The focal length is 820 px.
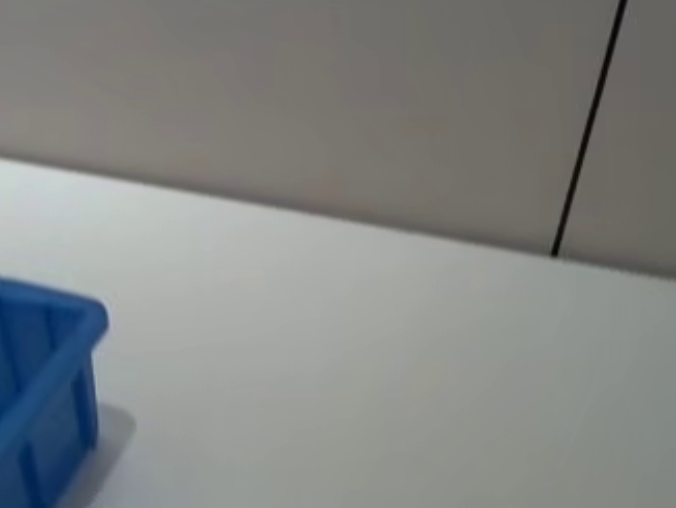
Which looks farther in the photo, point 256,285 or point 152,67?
point 152,67

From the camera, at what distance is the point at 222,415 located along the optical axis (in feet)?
1.326

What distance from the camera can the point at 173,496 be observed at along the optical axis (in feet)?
1.165

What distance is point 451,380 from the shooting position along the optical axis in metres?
0.443

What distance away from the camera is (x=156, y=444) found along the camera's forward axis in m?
0.381

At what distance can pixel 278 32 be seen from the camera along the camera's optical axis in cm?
53.6

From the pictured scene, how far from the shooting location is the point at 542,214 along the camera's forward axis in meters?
0.563

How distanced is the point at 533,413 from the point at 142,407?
202 millimetres

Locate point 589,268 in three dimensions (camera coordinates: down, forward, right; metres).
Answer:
(0.011, 0.556, 0.165)

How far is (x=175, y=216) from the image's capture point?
569 millimetres

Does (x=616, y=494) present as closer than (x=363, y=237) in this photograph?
Yes

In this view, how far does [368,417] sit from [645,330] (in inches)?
7.58

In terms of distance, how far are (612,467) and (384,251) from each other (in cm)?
21.3

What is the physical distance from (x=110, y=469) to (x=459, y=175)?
308 mm

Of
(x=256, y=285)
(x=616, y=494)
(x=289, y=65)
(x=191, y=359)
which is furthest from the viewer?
(x=289, y=65)

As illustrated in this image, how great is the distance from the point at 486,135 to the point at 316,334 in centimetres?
17.8

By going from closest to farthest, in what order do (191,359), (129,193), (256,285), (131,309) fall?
1. (191,359)
2. (131,309)
3. (256,285)
4. (129,193)

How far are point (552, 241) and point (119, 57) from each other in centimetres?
32.2

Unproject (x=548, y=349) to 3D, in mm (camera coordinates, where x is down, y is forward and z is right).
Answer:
(55, 475, 120)

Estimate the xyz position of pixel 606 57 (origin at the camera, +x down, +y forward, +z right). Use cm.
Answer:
(-11.5, 50.9, 15.7)

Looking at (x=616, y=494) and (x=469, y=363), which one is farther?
(x=469, y=363)

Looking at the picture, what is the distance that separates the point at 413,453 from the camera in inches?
15.50

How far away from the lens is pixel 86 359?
336 millimetres
